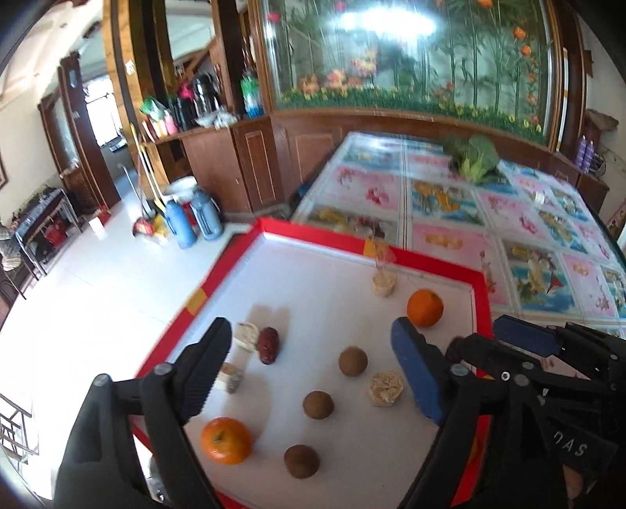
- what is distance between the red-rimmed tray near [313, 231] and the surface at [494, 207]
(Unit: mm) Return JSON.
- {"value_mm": 338}
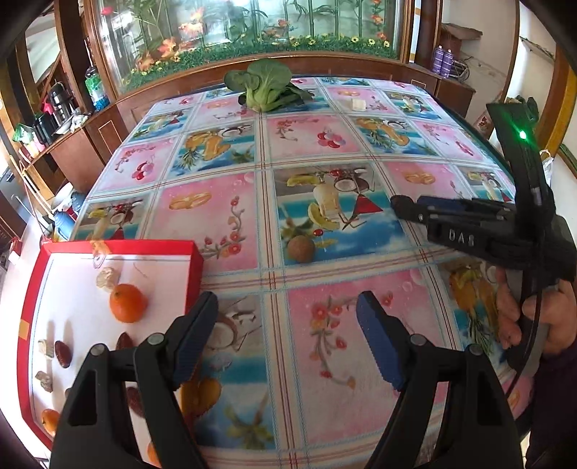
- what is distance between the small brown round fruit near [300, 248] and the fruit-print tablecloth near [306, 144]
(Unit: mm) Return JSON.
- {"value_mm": 177}
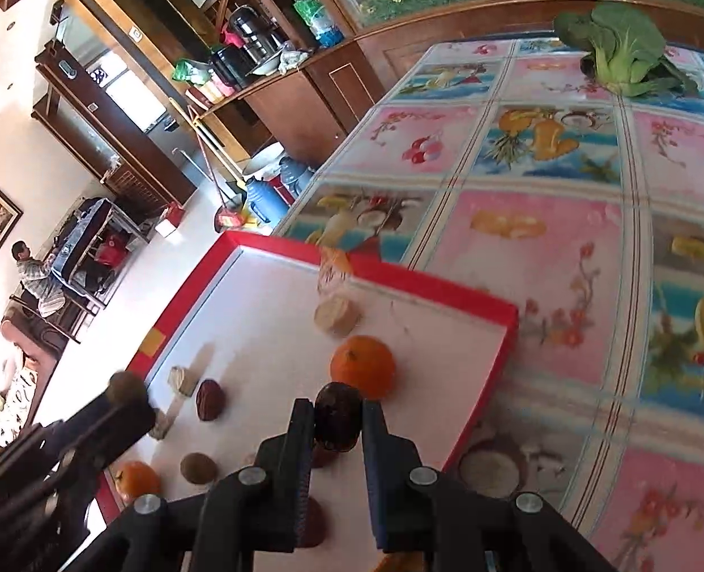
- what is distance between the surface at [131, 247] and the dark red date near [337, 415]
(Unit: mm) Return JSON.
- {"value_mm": 4129}
